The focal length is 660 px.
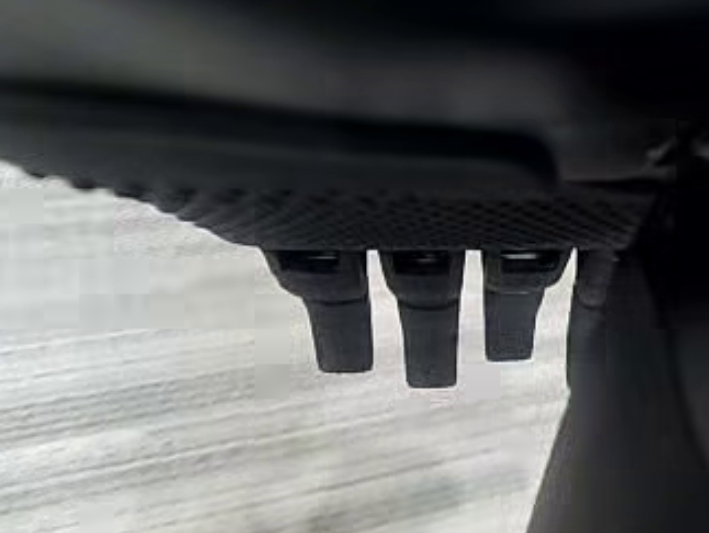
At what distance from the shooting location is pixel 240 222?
3.54 inches

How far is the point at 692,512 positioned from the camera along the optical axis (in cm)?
5.1

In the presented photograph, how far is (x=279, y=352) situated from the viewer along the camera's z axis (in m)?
0.601

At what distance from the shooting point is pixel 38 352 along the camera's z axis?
0.597 metres

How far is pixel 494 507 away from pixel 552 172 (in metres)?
0.561

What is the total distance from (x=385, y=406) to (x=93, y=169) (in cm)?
53.6

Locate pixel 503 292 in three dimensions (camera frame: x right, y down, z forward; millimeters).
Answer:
(31, 5, 134)

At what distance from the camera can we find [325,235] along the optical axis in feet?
0.306

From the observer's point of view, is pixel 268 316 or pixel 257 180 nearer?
pixel 257 180

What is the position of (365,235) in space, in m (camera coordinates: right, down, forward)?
(0.002, -0.004, 0.092)

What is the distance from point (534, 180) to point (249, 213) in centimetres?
3.8

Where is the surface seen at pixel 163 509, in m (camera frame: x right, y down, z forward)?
(-0.149, 0.195, 0.561)

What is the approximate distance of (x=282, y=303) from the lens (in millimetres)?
615

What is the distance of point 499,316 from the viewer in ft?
0.513

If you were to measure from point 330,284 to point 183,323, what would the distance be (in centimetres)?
50.1

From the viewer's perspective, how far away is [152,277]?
0.619 meters

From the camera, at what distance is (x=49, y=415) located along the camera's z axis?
0.579 metres

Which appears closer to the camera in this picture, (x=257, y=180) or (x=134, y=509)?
(x=257, y=180)

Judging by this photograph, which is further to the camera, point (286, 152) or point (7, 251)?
point (7, 251)

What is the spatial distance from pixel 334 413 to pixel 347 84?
1.799 feet

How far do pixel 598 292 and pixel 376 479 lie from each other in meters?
0.498
